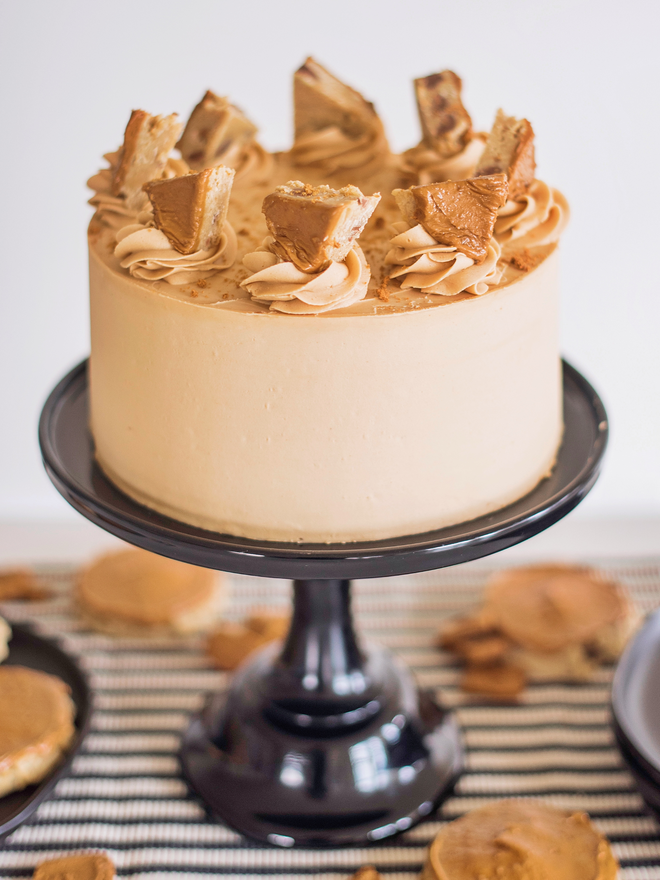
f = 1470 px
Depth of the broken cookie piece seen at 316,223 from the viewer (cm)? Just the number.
55.1

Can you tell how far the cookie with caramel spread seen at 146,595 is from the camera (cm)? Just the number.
78.8

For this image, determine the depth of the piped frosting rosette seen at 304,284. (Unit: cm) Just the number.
55.5

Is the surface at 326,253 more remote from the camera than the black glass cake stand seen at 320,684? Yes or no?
No.

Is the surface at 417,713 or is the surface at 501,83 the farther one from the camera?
surface at 501,83

